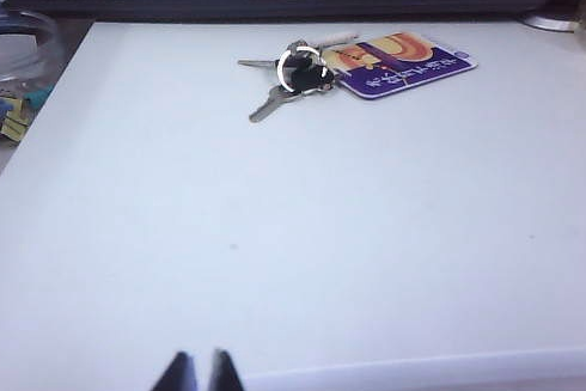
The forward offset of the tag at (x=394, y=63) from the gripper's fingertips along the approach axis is 30.3 centimeters.
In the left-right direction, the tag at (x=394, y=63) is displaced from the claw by 10.2 centimeters right.
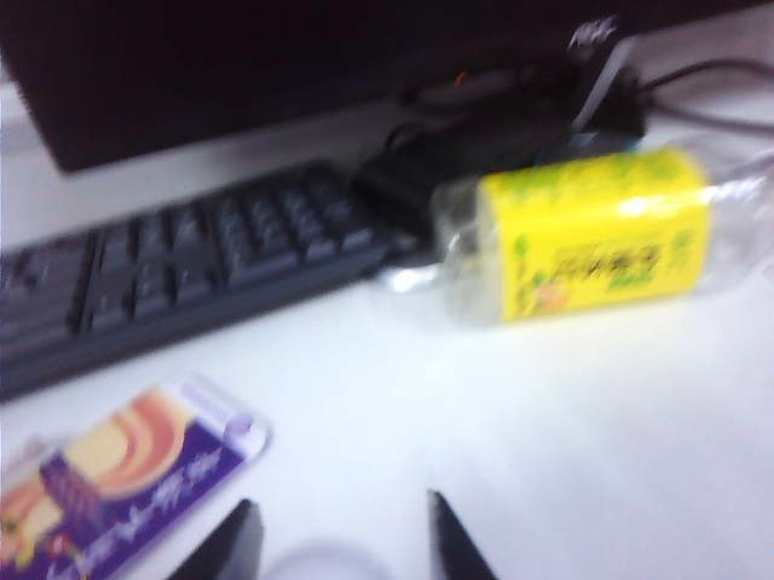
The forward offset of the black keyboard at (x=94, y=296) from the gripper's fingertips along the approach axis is 17.0 centimeters.
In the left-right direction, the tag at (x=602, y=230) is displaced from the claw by 8.9 centimeters right.
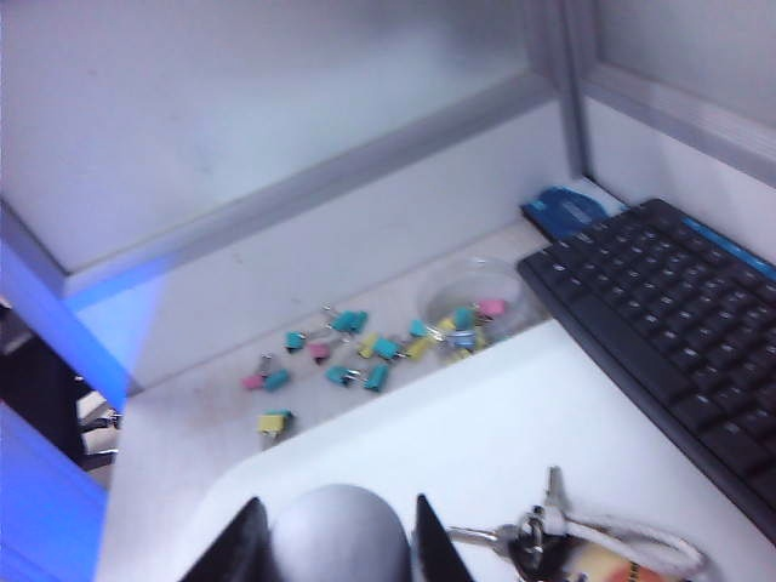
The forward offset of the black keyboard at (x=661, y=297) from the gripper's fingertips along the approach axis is 28.1 centimeters.
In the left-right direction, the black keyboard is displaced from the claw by 19.6 centimeters right.
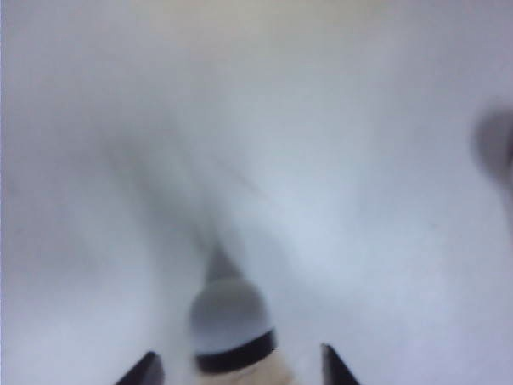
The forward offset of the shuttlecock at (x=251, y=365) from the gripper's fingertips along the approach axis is 1.4 centimeters.
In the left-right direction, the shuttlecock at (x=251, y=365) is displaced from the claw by 0.1 centimeters right.
